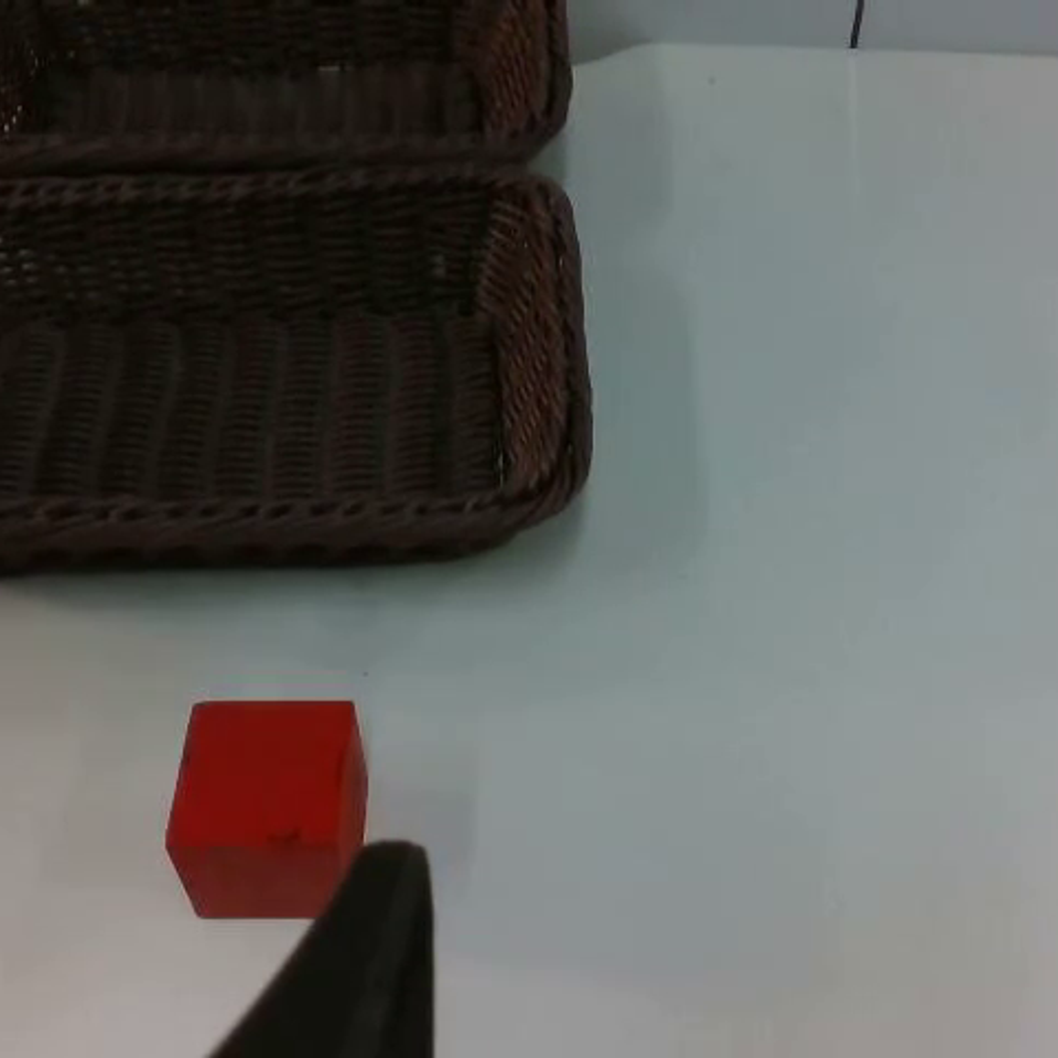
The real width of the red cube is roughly 0.058 m.
